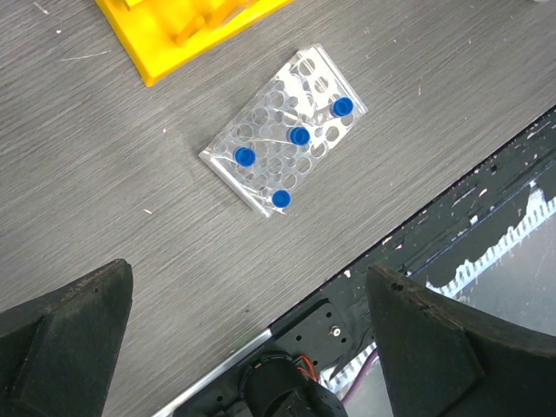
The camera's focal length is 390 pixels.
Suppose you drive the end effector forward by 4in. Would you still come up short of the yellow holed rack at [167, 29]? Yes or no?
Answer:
Yes.
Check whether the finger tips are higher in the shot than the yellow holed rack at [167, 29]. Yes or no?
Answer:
No.
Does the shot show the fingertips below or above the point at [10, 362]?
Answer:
Above.
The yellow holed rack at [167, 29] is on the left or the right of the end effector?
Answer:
Left.
